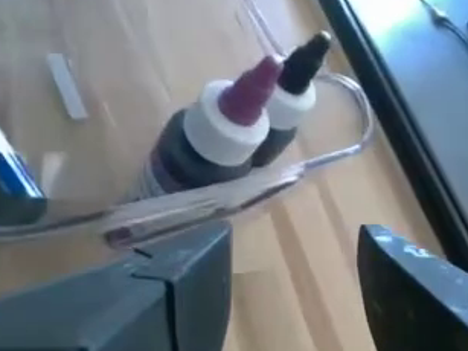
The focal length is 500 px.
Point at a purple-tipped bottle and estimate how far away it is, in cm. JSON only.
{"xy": [212, 135], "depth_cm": 16.3}
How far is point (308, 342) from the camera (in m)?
0.253
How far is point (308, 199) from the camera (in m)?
0.313
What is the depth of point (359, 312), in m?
0.282
